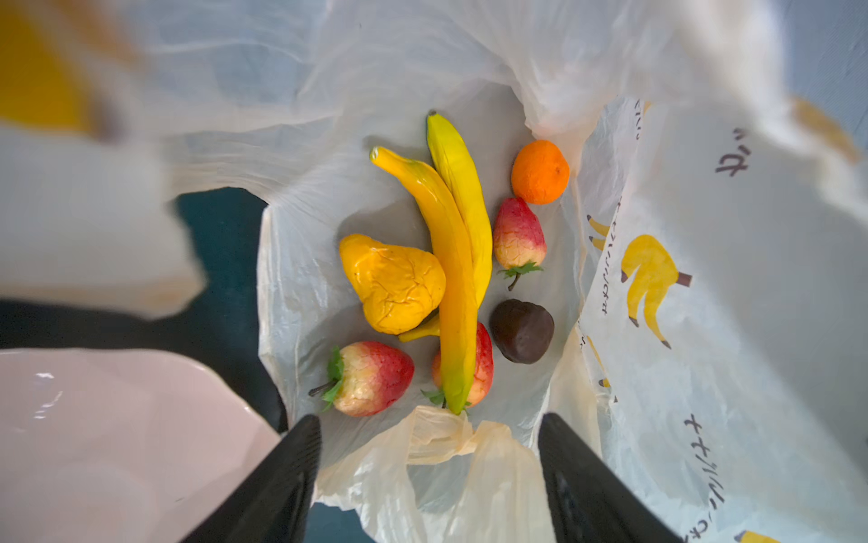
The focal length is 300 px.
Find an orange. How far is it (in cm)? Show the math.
Location: (540, 171)
Edge pixels: (515, 161), (567, 185)
Span in pixels = sqrt((567 - 515)^2 + (185 - 161)^2) = 57 px
Actual span: about 5.9 cm
Distance = focal length * actual span / span in pixels = 300 * 5.9 / 57 = 31.1 cm
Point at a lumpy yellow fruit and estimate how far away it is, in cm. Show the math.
Location: (392, 282)
Edge pixels: (381, 242), (418, 324)
Span in pixels = sqrt((418 - 381)^2 + (324 - 242)^2) = 90 px
Actual span: about 6.1 cm
Distance = focal length * actual span / span in pixels = 300 * 6.1 / 90 = 20.3 cm
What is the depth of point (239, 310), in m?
0.20
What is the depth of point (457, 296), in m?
0.23
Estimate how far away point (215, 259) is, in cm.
19.4
